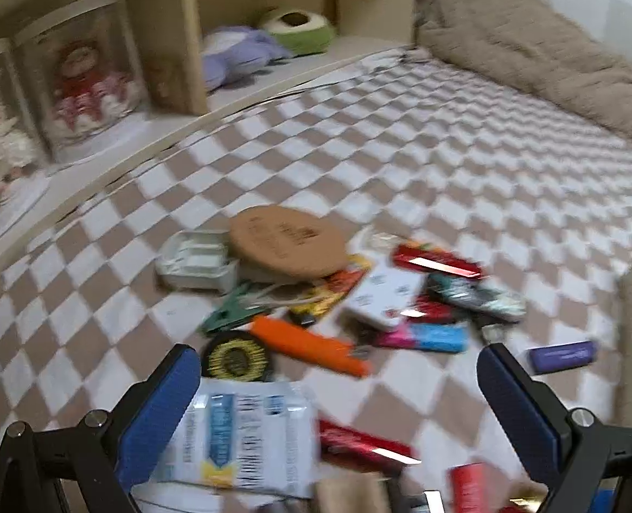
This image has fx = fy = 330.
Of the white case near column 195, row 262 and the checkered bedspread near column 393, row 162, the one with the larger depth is the checkered bedspread.
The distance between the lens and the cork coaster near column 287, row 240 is 9.8 inches.
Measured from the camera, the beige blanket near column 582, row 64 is 21.7 inches away.
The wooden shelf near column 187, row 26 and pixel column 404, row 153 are 12.7 inches apart.
